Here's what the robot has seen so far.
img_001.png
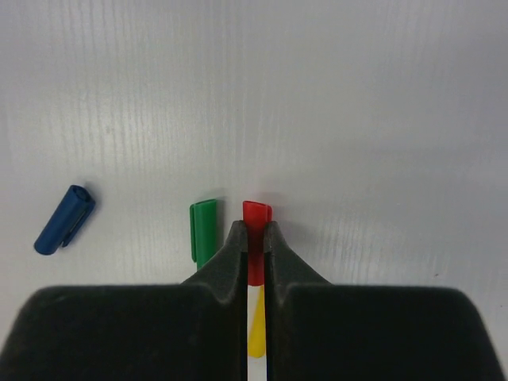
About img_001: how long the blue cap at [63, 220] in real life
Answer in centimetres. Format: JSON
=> {"value_cm": 4}
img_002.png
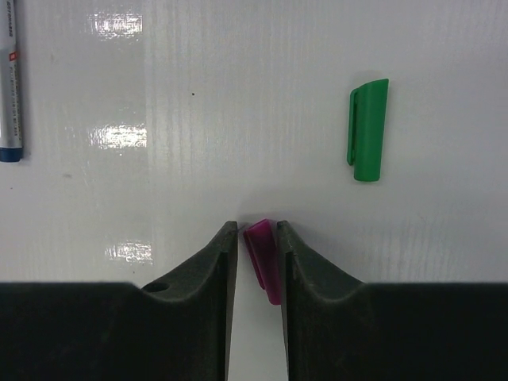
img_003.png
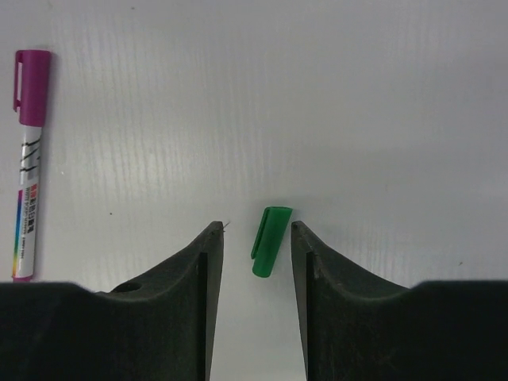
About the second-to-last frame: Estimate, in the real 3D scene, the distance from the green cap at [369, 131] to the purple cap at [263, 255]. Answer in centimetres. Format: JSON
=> {"value_cm": 7}
